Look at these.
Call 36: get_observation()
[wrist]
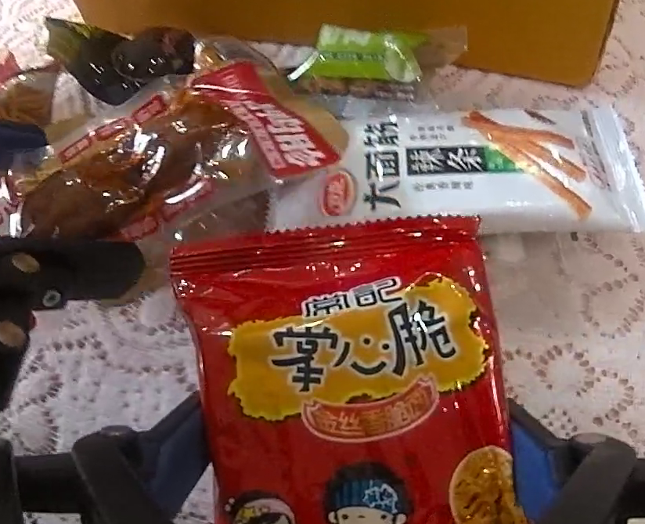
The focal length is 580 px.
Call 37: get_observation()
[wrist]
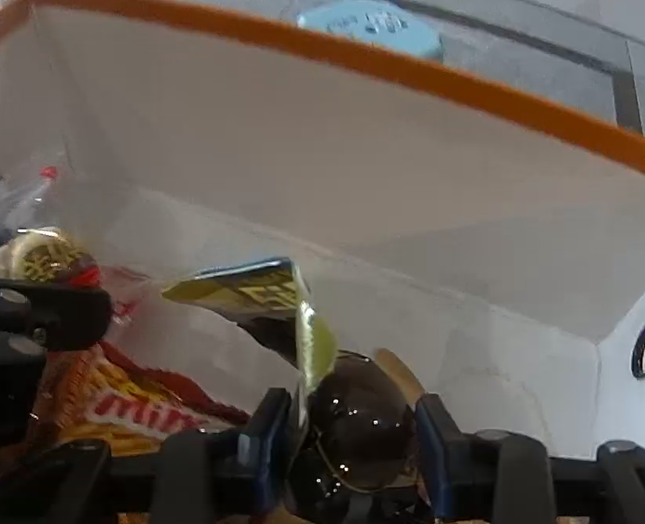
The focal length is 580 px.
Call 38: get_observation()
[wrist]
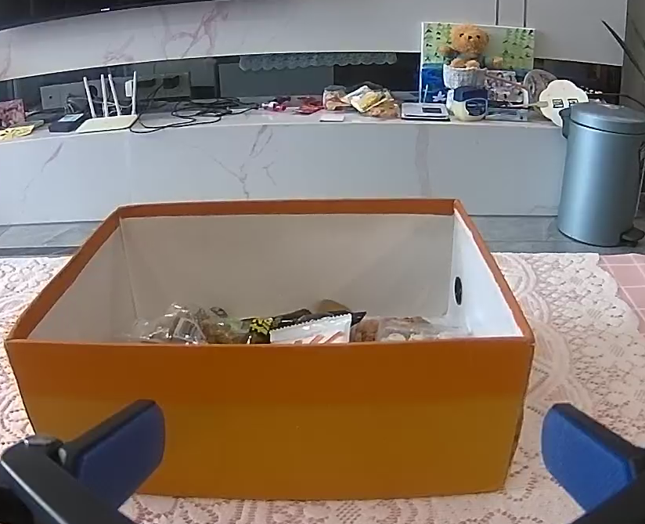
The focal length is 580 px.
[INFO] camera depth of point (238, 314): 20.3 inches
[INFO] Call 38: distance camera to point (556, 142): 65.7 inches
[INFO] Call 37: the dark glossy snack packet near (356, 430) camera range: 4.7 inches
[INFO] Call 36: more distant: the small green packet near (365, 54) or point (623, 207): The small green packet near (365, 54)
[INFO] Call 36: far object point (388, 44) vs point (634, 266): Point (388, 44)
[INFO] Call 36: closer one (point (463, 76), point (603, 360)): Point (603, 360)
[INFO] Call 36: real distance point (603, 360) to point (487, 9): 6.5 inches
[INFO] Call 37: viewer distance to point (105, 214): 10.9 inches
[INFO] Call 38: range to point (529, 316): 20.3 inches
